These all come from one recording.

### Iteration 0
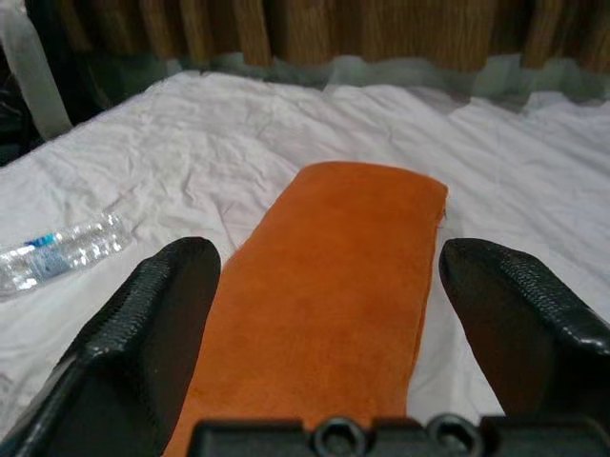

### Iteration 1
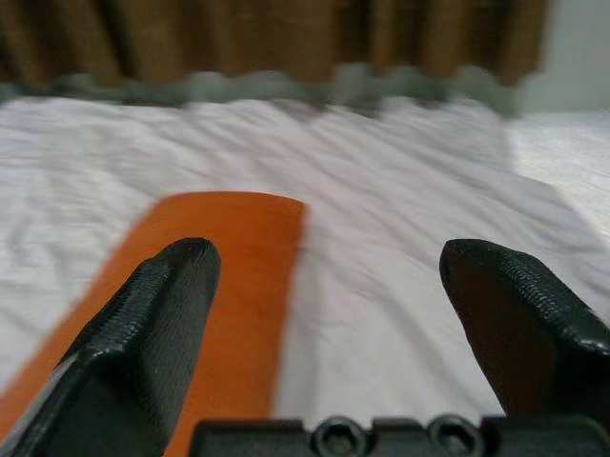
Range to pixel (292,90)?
926 mm
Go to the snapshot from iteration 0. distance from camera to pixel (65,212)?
645 mm
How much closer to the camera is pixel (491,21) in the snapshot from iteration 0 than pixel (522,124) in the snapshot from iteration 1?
124 mm
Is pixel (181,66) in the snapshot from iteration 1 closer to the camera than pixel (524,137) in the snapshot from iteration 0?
No
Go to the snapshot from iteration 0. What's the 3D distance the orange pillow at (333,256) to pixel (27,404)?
342 mm
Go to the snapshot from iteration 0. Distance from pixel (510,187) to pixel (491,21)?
352 mm
